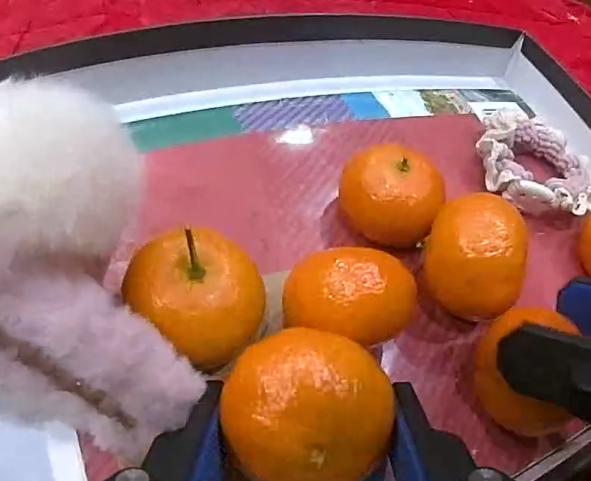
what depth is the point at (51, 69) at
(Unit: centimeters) I'd estimate 17.0 cm.
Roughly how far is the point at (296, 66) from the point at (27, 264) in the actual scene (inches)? Somewhere around 6.6 in.
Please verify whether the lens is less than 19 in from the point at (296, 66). Yes
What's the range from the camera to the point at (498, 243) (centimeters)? Close to 12.9 cm.
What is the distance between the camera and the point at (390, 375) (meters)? Maybe 0.138 m.
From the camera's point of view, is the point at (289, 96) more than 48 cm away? No
